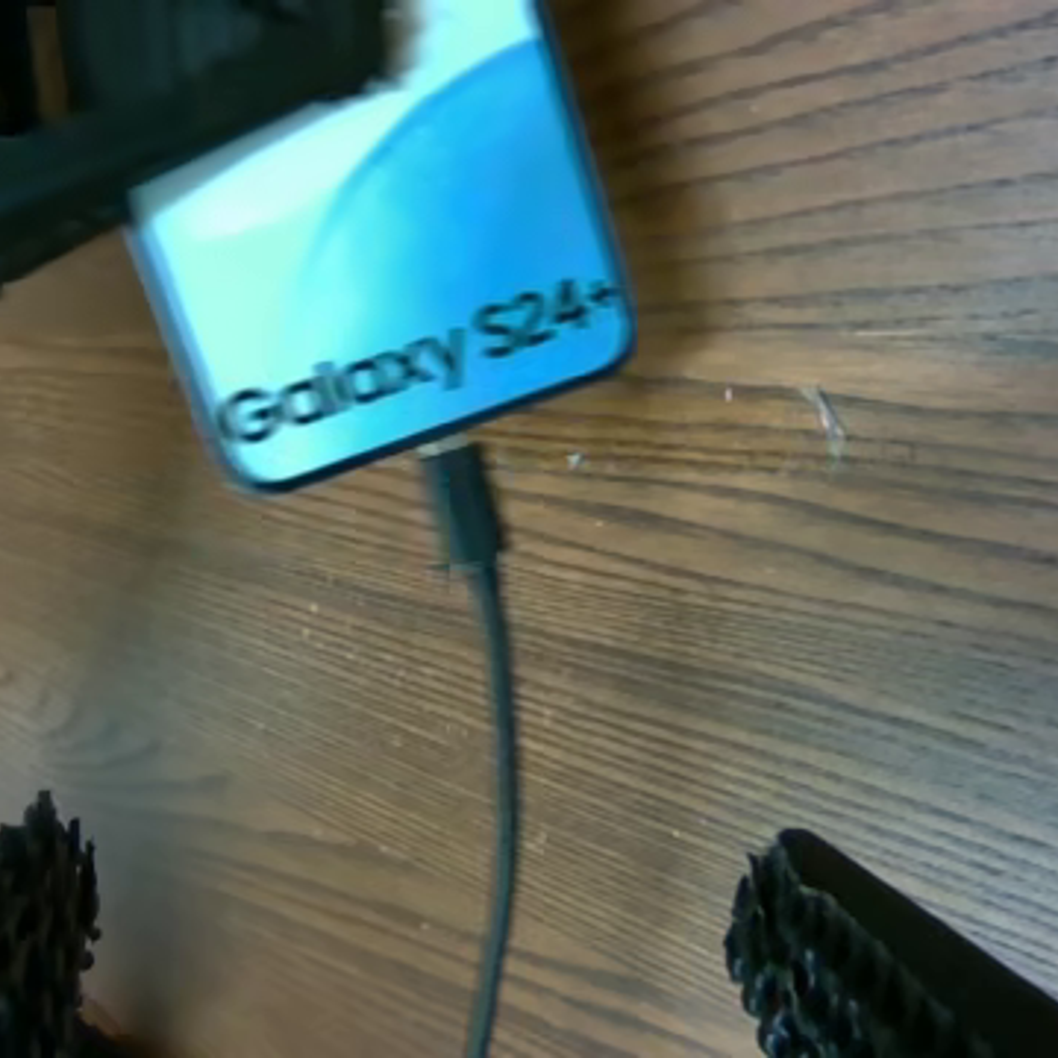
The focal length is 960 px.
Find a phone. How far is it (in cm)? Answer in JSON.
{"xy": [374, 254], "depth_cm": 15.7}
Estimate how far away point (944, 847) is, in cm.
18.6
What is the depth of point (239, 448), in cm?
16.0
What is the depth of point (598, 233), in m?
0.161
